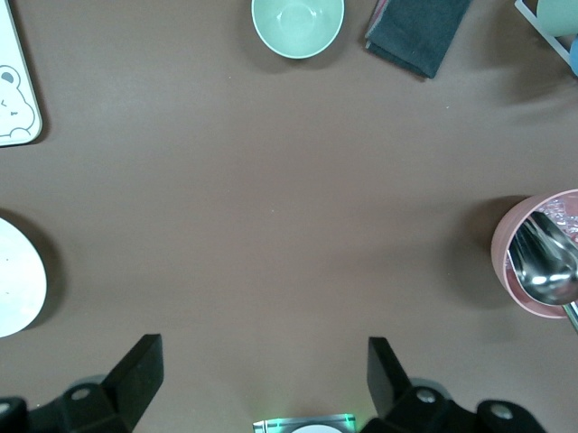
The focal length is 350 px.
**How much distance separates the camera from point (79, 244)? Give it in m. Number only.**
0.576

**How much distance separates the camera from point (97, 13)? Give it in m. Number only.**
0.496

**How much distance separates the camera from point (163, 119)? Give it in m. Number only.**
0.532

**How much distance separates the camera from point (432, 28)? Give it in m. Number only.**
0.496

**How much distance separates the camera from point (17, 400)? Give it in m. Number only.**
0.106

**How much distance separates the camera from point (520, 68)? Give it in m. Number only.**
0.525

